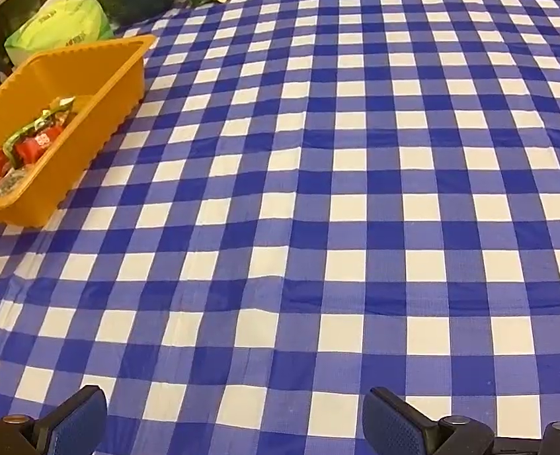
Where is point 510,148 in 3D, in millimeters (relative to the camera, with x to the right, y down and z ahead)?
(200, -72, 395)

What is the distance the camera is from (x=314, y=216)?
0.381 metres

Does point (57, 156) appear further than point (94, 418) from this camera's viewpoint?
Yes

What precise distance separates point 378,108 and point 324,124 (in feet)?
0.182

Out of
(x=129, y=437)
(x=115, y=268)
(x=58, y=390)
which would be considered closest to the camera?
(x=129, y=437)

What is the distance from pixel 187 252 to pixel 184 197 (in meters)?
0.063

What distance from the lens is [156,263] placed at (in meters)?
0.380

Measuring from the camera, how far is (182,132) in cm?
48.8

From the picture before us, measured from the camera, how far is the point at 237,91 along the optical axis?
0.517 metres

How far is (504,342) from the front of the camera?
0.936 ft

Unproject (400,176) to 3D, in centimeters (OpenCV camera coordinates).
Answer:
(9.7, -4.2, 39.3)

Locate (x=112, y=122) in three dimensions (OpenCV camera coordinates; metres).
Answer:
(-0.176, -0.115, 0.501)

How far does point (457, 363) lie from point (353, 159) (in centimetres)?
19.7

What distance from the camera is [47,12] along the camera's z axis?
625 mm

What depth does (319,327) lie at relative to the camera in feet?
1.038

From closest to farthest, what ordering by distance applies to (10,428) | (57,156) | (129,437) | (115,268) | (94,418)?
(10,428), (94,418), (129,437), (115,268), (57,156)

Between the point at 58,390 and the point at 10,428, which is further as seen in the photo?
the point at 58,390

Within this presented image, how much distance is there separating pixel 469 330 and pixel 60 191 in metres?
0.378

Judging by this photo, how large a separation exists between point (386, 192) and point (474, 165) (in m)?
0.082

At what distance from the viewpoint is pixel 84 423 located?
104mm

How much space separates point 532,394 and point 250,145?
1.030ft

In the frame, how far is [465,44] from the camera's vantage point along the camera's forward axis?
51.4cm

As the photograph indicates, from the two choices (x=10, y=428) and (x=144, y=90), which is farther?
(x=144, y=90)
